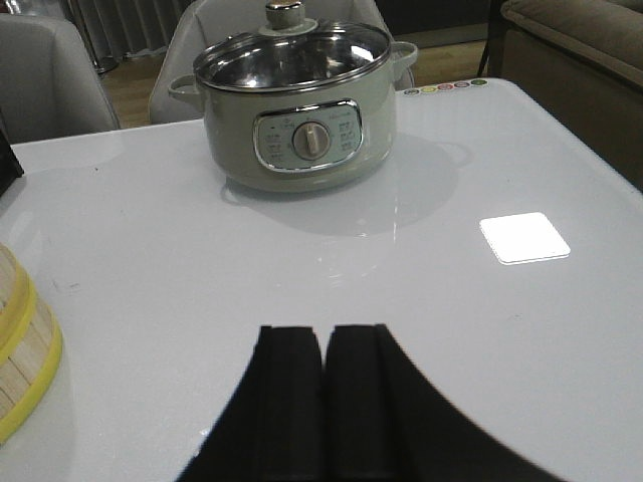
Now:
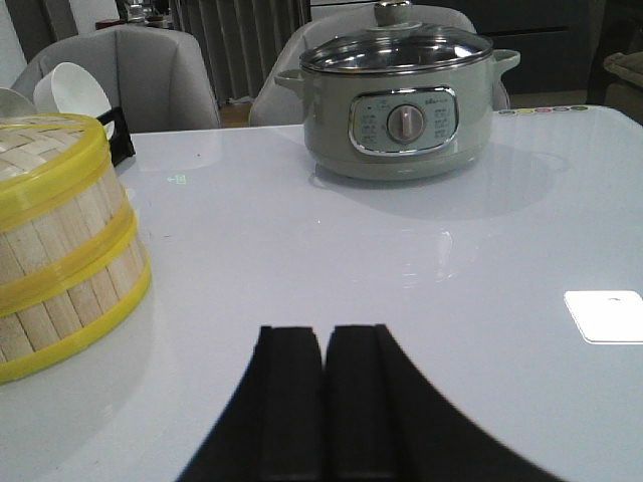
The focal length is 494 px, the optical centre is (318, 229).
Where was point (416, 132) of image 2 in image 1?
[323, 148]
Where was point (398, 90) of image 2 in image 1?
[300, 108]
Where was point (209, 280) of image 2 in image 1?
[126, 339]
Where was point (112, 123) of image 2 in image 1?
out of view
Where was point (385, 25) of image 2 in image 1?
[280, 29]
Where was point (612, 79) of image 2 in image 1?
[509, 25]
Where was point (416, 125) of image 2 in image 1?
[322, 141]
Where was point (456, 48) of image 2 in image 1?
[355, 47]
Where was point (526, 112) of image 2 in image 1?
[430, 90]
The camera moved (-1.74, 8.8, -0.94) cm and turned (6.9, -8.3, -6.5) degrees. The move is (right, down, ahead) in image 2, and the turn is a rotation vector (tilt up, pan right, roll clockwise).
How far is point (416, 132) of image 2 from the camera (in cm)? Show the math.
In image 1: (323, 148)
Lens distortion: small
Without the rotation = (323, 148) rotated by (-6.9, 8.3, 6.5) degrees = (400, 213)
Disparity in y = 213 − 132 = 81 px
Pixels from centre = 213 − 229 = -16 px
Depth = (focal length × move down − pixels from centre × move ahead) / disparity = (494 × 8.8 − (-16) × (-0.94)) / 81 = (4347.2 − 15.04) / 81 = 4332.16 / 81 = 53.5 cm
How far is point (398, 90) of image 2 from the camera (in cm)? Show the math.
In image 1: (300, 108)
Lens distortion: small
Without the rotation = (300, 108) rotated by (-6.9, 8.3, 6.5) degrees = (382, 172)
Disparity in y = 172 − 90 = 82 px
Pixels from centre = 172 − 229 = -57 px
Depth = (focal length × move down − pixels from centre × move ahead) / disparity = (494 × 8.8 − (-57) × (-0.94)) / 82 = (4347.2 − 53.58) / 82 = 4293.62 / 82 = 52.4 cm
